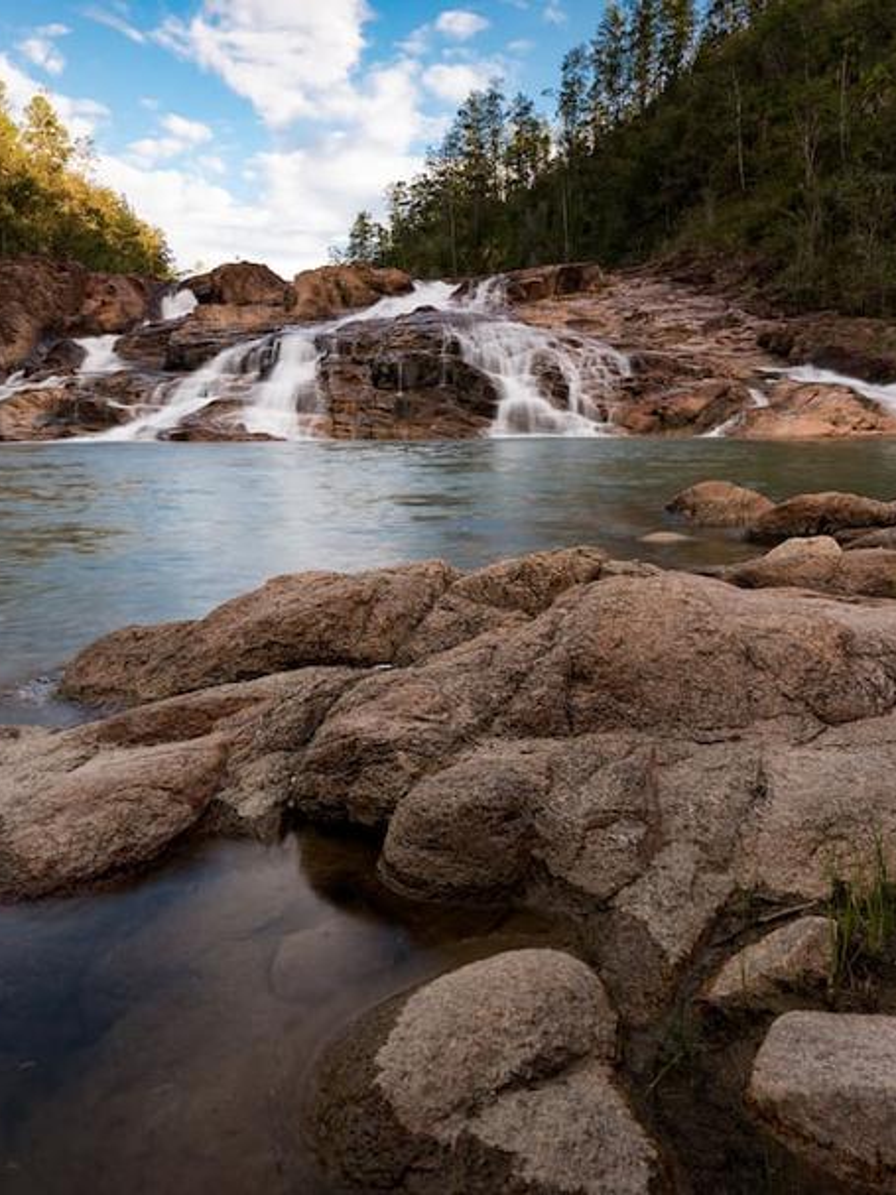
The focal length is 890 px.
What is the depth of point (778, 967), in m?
2.336
